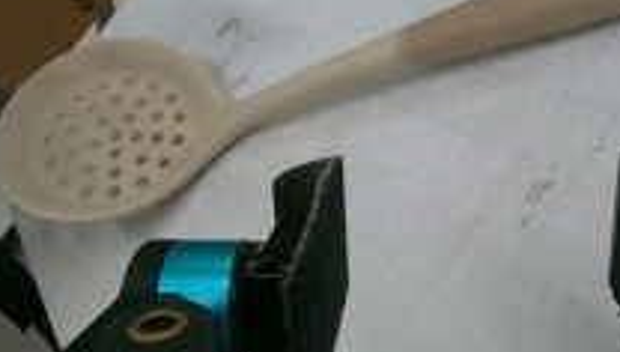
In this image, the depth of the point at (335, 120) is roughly 26 cm.
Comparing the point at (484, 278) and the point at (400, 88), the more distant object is the point at (400, 88).
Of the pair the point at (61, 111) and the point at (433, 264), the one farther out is the point at (61, 111).
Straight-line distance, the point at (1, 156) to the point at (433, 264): 23 cm.
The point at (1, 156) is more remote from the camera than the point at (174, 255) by 24 cm.
